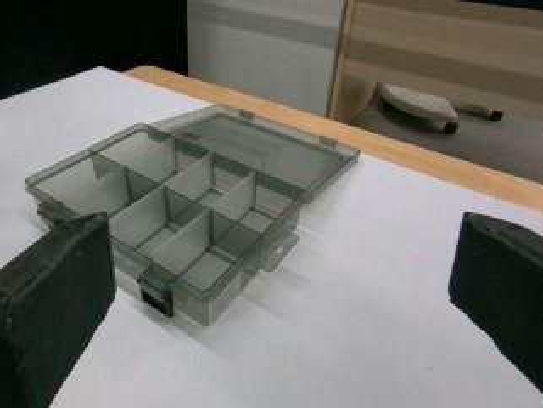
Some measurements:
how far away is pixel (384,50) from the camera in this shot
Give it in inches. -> 52.3 inches
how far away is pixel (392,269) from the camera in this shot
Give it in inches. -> 11.7 inches
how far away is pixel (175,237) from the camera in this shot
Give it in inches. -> 9.9 inches
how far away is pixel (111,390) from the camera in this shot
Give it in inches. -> 8.2 inches
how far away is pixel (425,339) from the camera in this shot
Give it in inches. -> 9.9 inches
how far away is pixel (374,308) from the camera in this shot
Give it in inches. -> 10.5 inches
